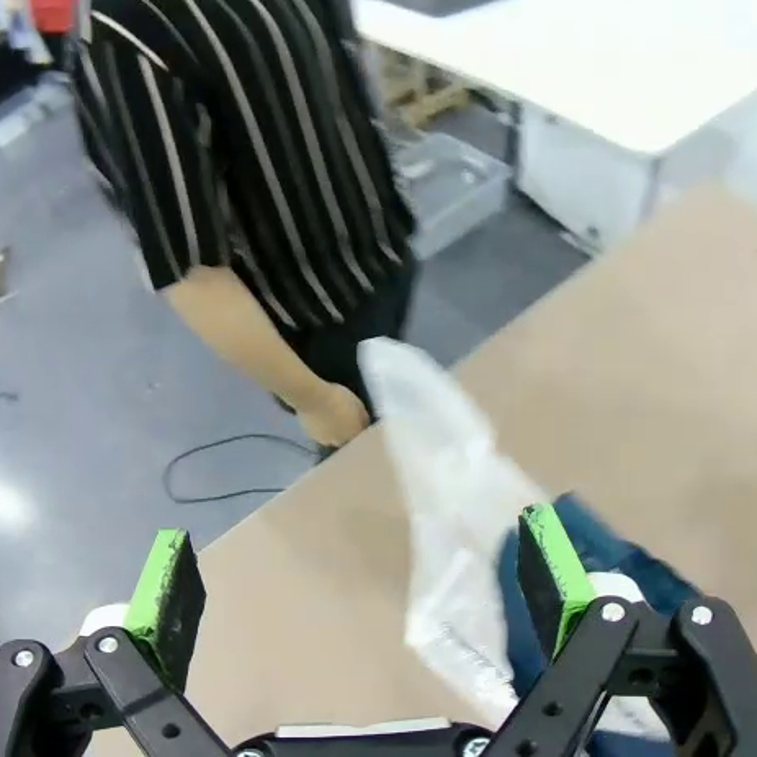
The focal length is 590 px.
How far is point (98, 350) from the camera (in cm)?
188.6
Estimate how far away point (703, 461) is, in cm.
51.1
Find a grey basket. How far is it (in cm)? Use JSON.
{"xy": [458, 185], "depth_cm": 200.0}
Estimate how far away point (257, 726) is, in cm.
42.9
